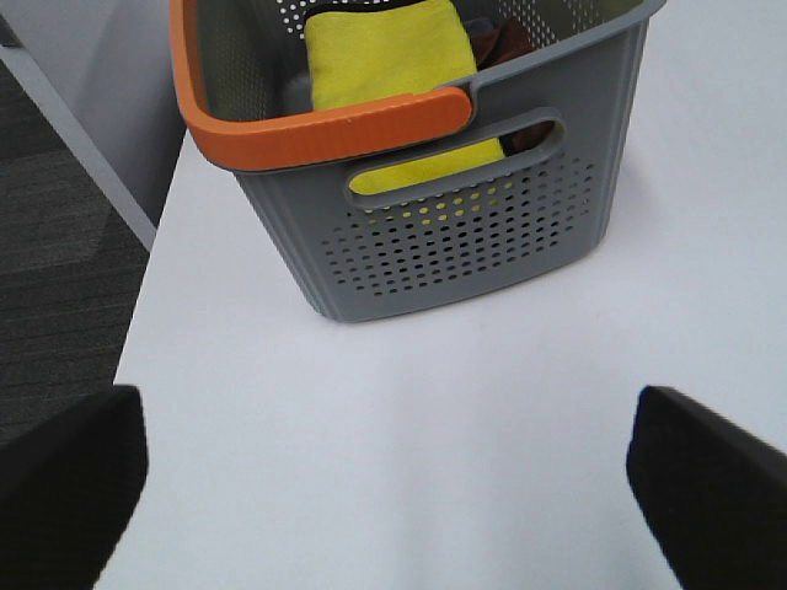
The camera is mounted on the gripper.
To get my fingers lined up with the grey basket at (431, 209), which way and how far do I move sideways (m)? No need to be exact. Format: JSON Count right as positive. Answer: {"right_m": 0.03}
From where this photo was taken, how far away is the grey basket at (431, 209) (m)? No need to be exact. Format: JSON Answer: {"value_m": 0.35}
